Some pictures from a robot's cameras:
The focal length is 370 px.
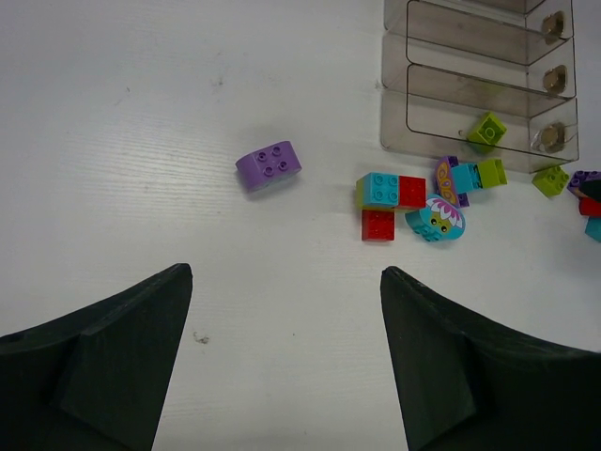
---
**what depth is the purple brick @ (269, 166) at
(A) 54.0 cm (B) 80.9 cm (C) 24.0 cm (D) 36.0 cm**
(D)

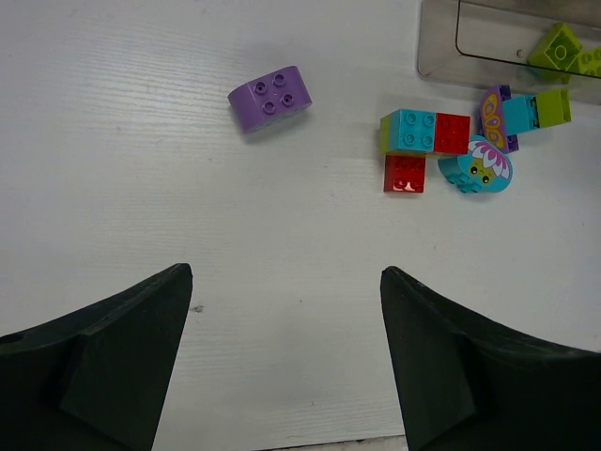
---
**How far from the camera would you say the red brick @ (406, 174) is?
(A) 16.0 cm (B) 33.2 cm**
(B)

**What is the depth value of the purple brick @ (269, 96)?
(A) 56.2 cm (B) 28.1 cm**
(B)

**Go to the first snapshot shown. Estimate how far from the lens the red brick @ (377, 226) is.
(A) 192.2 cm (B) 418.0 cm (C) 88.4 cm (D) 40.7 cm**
(D)

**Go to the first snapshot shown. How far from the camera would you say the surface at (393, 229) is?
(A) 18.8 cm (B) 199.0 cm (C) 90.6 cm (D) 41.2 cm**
(D)

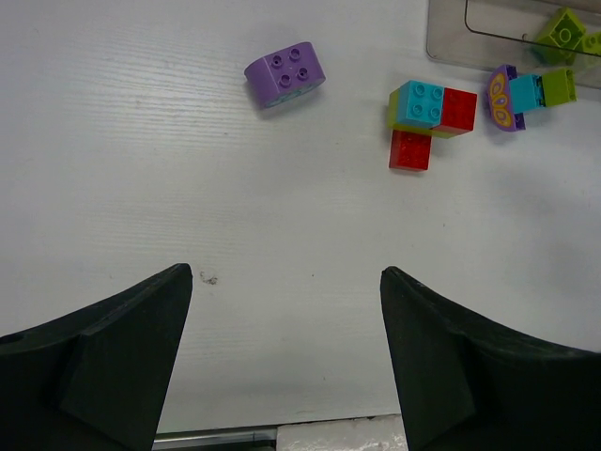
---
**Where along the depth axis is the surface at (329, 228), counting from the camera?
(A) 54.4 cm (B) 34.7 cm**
(B)

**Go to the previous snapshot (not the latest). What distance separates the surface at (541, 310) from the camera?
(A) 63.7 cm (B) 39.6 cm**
(B)

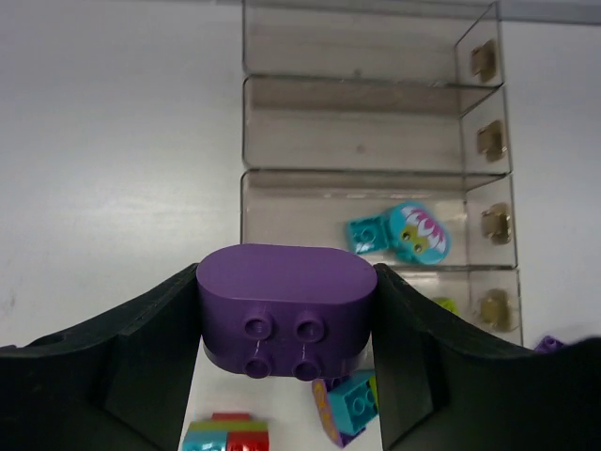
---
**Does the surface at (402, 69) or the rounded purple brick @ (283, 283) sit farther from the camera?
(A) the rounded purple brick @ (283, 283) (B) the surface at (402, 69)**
(B)

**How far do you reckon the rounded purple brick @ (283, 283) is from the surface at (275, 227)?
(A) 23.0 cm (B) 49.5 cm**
(A)

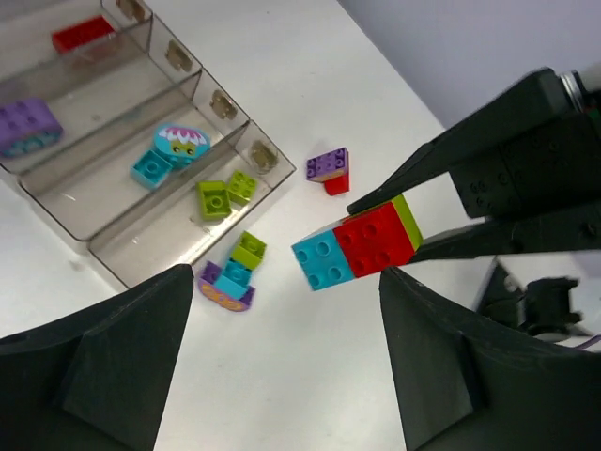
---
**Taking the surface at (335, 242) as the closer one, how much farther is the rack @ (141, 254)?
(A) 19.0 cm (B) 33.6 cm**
(A)

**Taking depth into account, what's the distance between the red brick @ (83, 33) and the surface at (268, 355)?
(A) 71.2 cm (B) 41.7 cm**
(B)

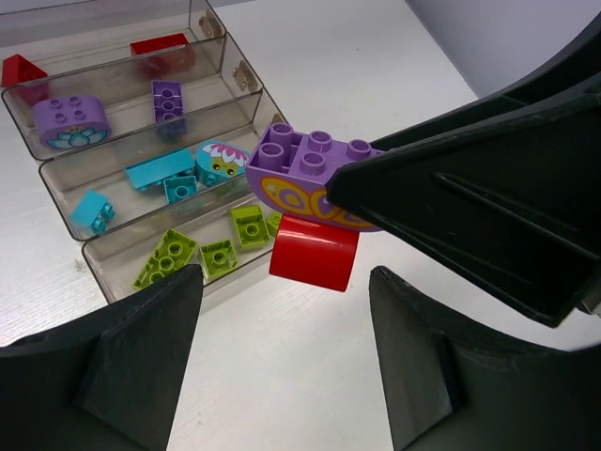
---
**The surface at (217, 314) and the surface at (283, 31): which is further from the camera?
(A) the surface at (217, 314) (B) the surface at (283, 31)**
(B)

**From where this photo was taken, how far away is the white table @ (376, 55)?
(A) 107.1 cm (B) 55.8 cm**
(B)

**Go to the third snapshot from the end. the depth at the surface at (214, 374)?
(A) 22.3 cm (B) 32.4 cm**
(B)

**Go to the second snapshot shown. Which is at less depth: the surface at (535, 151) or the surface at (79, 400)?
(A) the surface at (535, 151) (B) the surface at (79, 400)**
(B)

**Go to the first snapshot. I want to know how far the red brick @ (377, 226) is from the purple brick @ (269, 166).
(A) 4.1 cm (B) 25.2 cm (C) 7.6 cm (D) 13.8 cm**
(D)

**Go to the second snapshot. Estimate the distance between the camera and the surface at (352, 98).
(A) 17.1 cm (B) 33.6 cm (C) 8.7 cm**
(B)

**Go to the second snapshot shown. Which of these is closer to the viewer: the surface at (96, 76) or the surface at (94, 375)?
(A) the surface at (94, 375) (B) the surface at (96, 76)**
(A)

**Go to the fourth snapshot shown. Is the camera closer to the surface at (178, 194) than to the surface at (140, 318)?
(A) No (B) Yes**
(A)

